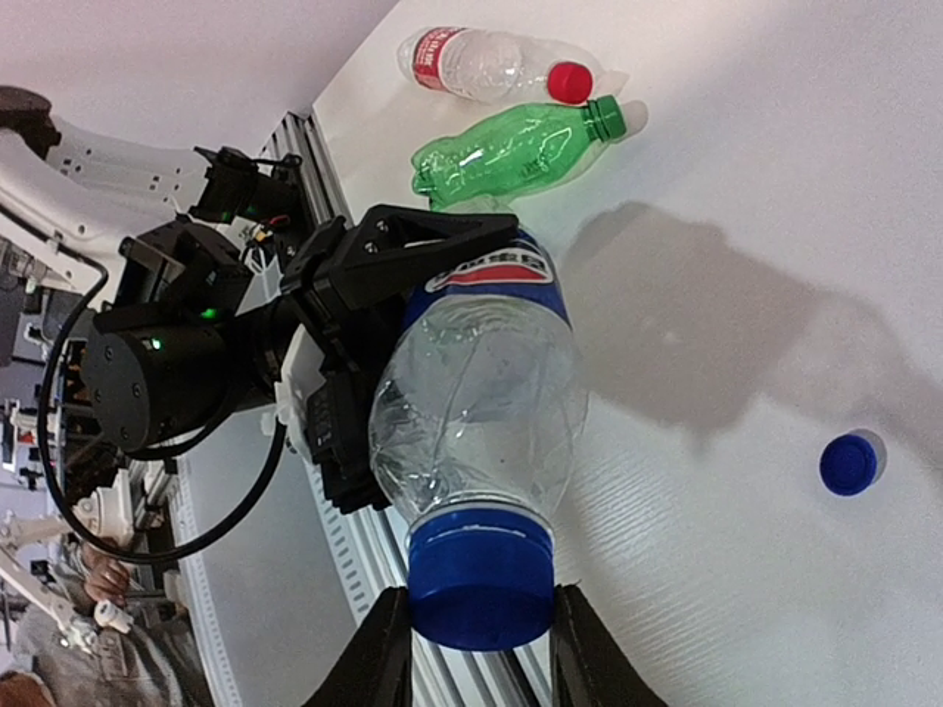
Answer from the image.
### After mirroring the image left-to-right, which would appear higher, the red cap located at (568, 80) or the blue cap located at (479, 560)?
the red cap

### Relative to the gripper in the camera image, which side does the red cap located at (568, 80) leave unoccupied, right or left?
left

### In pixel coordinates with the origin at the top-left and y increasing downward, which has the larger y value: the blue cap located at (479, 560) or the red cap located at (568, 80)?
the blue cap

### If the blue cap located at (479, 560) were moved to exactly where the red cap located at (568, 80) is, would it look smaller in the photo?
yes

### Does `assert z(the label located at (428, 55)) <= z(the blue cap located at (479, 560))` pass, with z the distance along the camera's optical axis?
no

